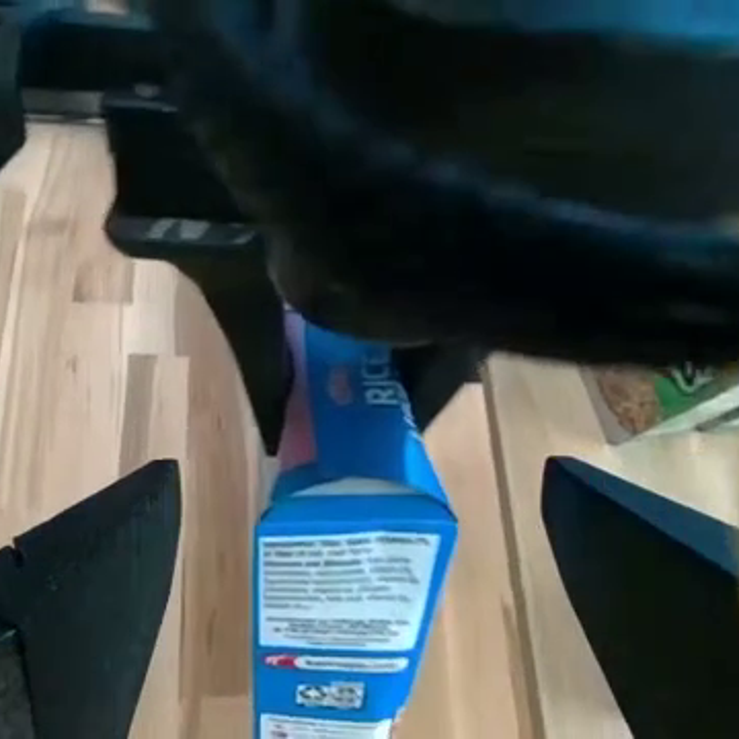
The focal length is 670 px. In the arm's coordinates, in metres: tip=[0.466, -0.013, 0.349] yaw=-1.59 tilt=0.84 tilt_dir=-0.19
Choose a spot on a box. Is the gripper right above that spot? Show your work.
Box: pixel (356, 536)
Where the gripper would land: (371, 484)
Offset right in the picture ≈ 0.005 m, after correcting for the viewing angle (in raw pixels, the point is left of the landing spot)
Offset up in the picture ≈ -0.002 m
Picture right, in the arm's axes = (cos(yaw), sin(yaw)) = (cos(-1.59), sin(-1.59)) = (-0.019, -1.000)
Picture up, in the arm's axes = (-sin(yaw), cos(yaw)) = (1.000, -0.019)
Move = offset right × picture right + offset up × picture up = 0.005 × (-0.019, -1.000) + (-0.002) × (1.000, -0.019) = (-0.002, -0.005) m
New position = tip + move = (0.466, -0.013) + (-0.002, -0.005) = (0.464, -0.018) m
Length of the move = √((-0.002)² + (-0.005)²) = 0.005 m
Lined up (within 0.02 m)? 0.005 < 0.02, so yes
